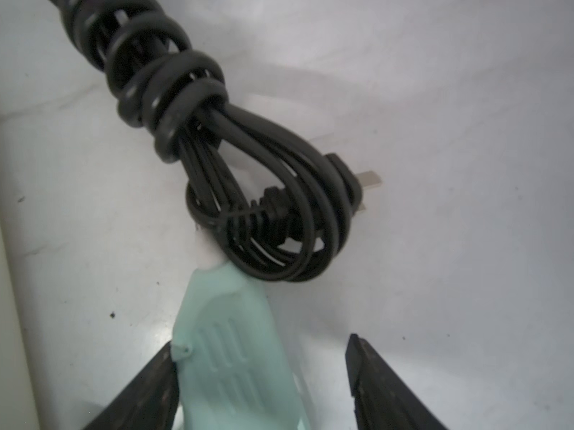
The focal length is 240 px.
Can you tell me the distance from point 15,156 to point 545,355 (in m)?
0.225

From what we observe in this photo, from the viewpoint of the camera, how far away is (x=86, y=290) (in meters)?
0.095

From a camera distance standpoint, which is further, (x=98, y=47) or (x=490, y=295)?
(x=490, y=295)

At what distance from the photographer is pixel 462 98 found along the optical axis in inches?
3.63

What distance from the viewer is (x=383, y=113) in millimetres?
92

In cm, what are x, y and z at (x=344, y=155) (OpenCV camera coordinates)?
(2.1, -2.1, 9.3)

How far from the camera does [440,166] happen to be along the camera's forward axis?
0.095 metres

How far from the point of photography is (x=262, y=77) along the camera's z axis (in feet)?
0.288

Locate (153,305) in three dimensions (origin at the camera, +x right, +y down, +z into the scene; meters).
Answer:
(-0.057, 0.036, 0.097)

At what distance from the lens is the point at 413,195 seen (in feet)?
0.315

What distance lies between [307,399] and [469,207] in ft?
0.323

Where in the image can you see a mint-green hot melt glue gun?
(230,357)

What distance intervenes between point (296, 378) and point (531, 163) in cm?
12.0

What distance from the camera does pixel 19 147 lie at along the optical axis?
86 millimetres

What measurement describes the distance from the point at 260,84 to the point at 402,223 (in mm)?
73

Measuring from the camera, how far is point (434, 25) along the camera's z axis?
3.49 inches

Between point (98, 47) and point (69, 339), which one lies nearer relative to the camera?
point (98, 47)

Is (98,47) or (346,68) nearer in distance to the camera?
(98,47)
